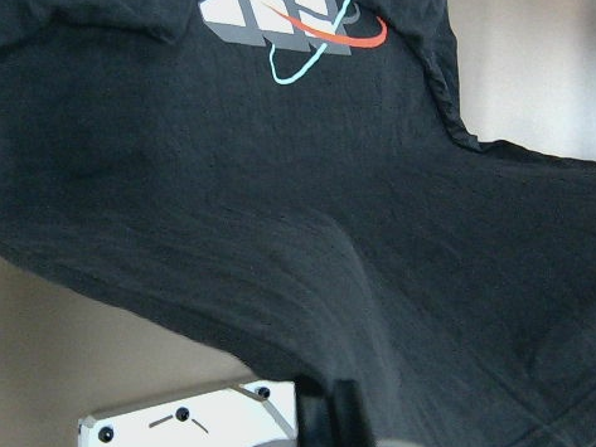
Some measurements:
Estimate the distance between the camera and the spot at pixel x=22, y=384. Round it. Approximately 37cm.
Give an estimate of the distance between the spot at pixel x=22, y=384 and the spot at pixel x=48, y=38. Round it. I get 22cm.
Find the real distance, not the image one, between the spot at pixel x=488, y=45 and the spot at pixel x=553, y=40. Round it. Close to 15cm.
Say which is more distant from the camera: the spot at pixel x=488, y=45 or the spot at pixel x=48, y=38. The spot at pixel x=488, y=45, I'd say.
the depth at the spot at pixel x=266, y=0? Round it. Its depth is about 45cm.
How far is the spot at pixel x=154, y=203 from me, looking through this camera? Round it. Maybe 39cm.
